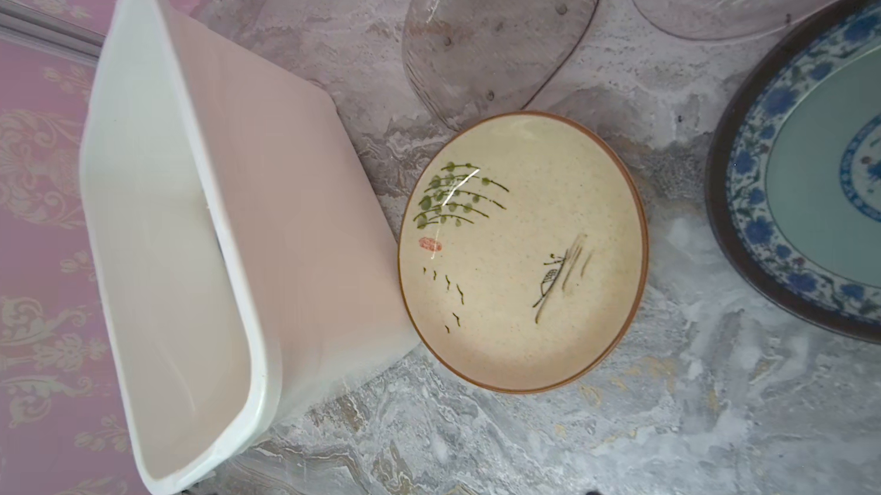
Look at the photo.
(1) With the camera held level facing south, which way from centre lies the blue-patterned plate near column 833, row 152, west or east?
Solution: West.
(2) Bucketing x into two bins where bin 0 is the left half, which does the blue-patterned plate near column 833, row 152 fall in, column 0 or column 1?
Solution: Column 1.
